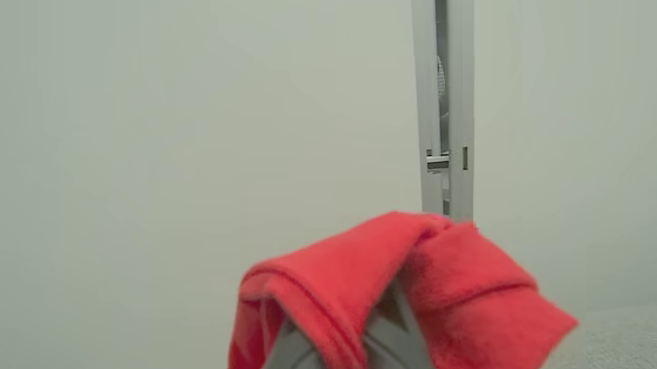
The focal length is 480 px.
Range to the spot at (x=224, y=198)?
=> Approx. 72 centimetres
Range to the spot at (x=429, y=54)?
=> Approx. 69 centimetres
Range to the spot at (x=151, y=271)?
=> Approx. 74 centimetres
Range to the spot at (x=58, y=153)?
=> Approx. 70 centimetres
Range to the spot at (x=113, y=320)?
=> Approx. 76 centimetres
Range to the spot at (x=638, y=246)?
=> Approx. 75 centimetres
